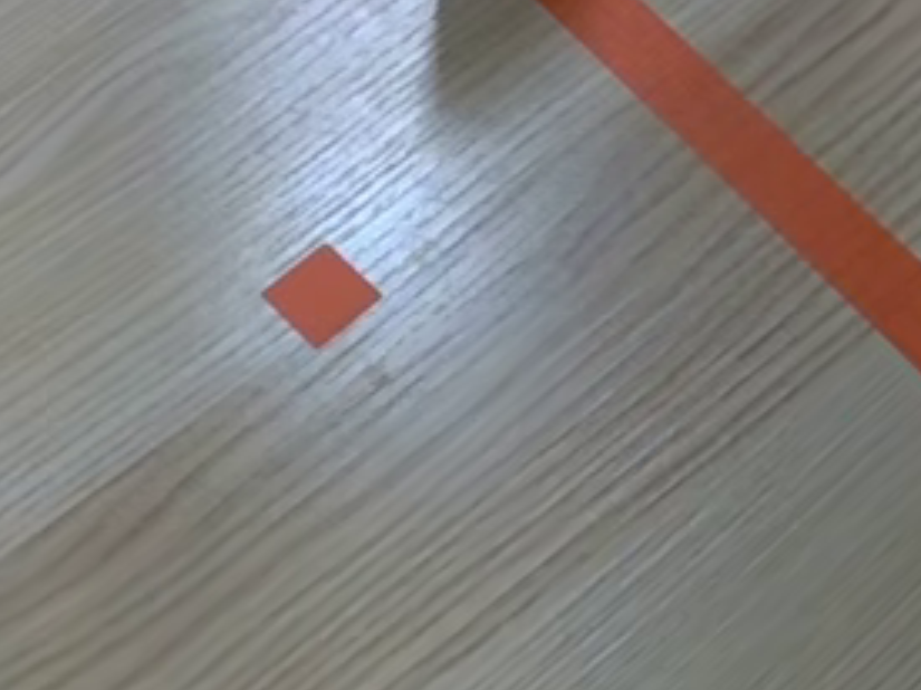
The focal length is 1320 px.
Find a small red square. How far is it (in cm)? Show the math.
Location: (319, 293)
Edges: (293, 326), (349, 269)
Size in the image = √((349 - 293)² + (326 - 269)²) = 80 px
Real size ≈ 1.9 cm
Depth = focal length × real size / size in the image = 1320 × 1.9 / 80 = 31.4 cm
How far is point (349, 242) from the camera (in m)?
0.31
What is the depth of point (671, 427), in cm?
28.9
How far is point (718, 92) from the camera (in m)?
0.32
